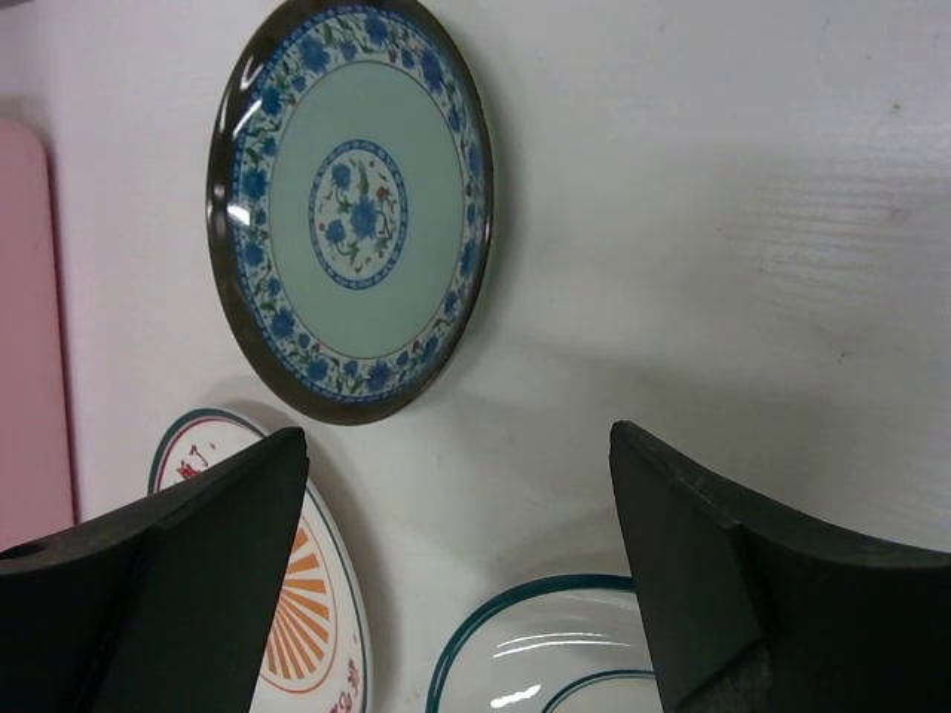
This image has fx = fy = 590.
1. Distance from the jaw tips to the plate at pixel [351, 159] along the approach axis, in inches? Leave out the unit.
4.6
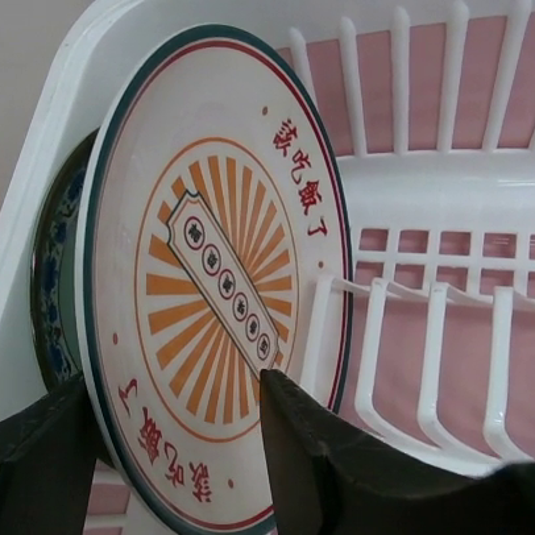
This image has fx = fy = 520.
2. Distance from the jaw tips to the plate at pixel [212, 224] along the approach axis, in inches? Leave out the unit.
2.3
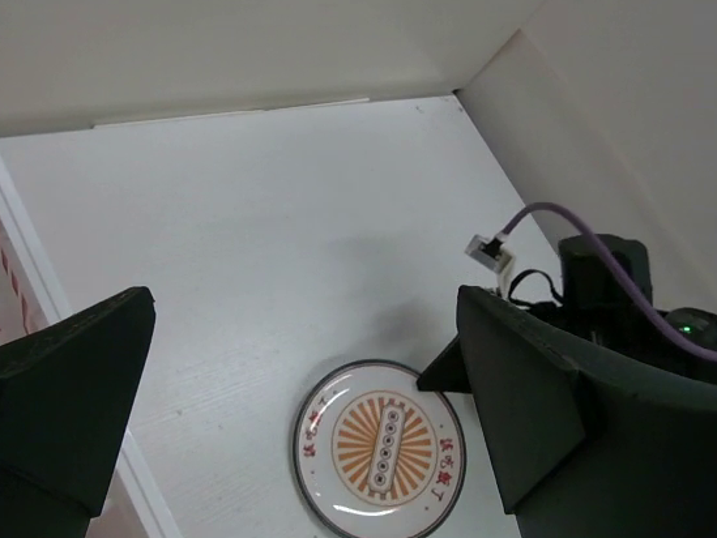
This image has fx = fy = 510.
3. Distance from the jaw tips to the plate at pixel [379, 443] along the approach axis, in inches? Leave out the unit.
3.6
